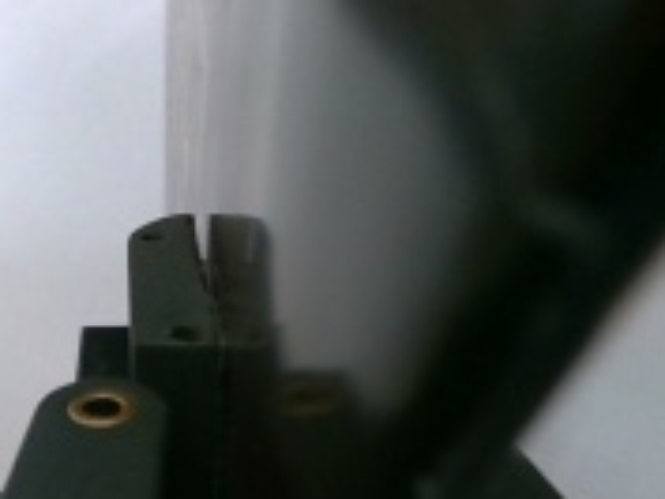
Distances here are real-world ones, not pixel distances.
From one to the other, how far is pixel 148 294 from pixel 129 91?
0.348 m

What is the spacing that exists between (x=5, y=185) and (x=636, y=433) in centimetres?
28.6

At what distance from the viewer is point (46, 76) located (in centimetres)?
42.3

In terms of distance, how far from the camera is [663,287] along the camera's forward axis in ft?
1.205

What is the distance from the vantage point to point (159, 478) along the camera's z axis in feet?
0.215

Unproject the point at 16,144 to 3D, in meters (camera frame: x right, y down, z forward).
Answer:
(-0.157, -0.053, 0.389)

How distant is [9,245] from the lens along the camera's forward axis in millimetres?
349

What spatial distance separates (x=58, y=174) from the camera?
1.242ft

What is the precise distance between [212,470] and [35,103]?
0.365 metres

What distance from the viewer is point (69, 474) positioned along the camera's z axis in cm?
6.3

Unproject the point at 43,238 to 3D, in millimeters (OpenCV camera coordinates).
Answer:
(-130, -6, 353)

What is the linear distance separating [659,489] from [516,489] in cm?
26.5

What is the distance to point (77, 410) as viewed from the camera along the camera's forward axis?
0.240 feet

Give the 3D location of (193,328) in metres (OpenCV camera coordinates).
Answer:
(-0.015, 0.009, 0.089)

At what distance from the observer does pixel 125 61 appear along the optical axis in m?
0.435

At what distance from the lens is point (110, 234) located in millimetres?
358
